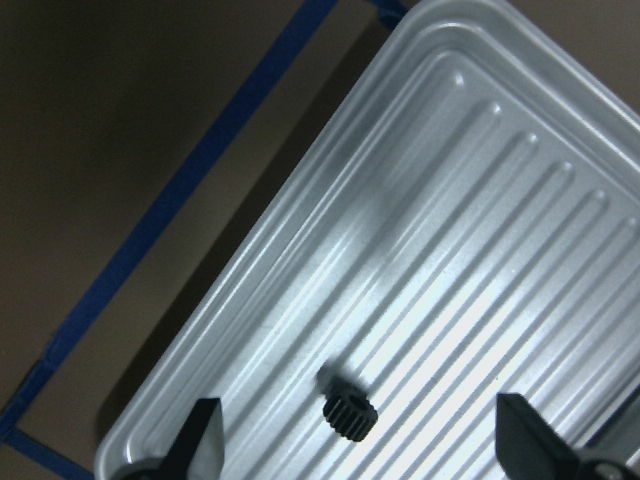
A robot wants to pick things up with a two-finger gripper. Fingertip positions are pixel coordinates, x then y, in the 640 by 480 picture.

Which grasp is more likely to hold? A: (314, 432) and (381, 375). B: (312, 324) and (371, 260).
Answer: A

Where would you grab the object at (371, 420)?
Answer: [[321, 435], [377, 376]]

